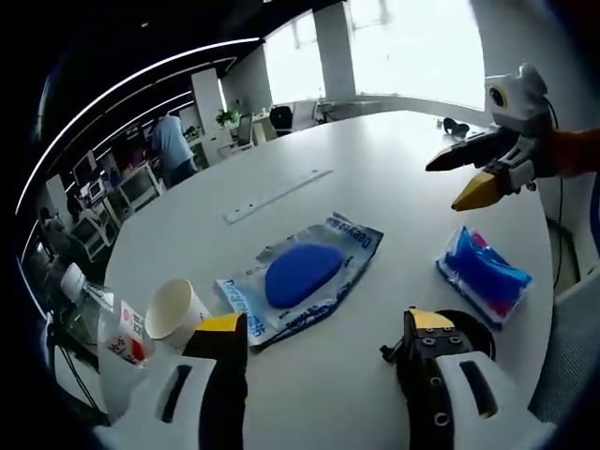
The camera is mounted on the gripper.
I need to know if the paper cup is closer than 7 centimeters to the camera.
No.

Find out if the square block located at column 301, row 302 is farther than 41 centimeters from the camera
I can't answer that: there isn't a square block in the photo.

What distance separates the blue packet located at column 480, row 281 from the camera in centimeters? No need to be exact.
About 18 centimeters.

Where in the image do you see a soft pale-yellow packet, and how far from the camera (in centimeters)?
I'd need a view that shows the soft pale-yellow packet, and this one doesn't.

